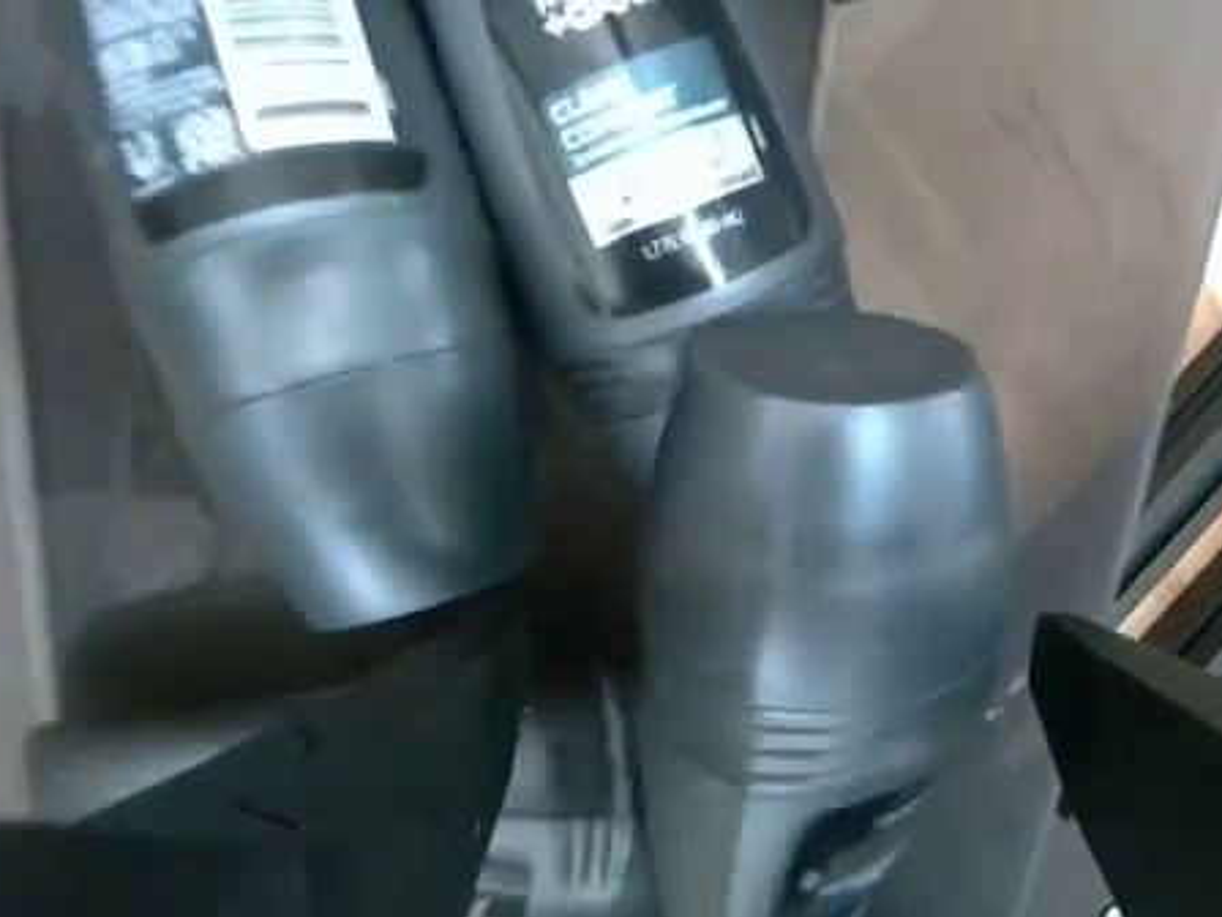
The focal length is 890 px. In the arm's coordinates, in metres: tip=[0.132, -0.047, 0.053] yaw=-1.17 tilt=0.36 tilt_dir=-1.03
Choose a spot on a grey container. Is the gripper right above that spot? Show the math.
Grey container: pixel (822, 547)
Going straight down, the gripper lands at: (783, 646)
Error right in the image ≈ -0.005 m, ignoring height (the point only appears right of the landing spot because of the viewpoint)
Error up in the image ≈ 0.021 m
Image right, in the arm's axes = (cos(yaw), sin(yaw)) = (cos(-1.17), sin(-1.17)) = (0.390, -0.921)
Image up, in the arm's axes = (-sin(yaw), cos(yaw)) = (0.921, 0.390)
Move = error right × image right + error up × image up = -0.005 × (0.390, -0.921) + 0.021 × (0.921, 0.390) = (0.017, 0.013) m
New position = tip + move = (0.132, -0.047) + (0.017, 0.013) = (0.149, -0.034) m
Length of the move = √(0.017² + 0.013²) = 0.021 m
Lined up (within 0.02 m)? 0.021 ≥ 0.02, so no
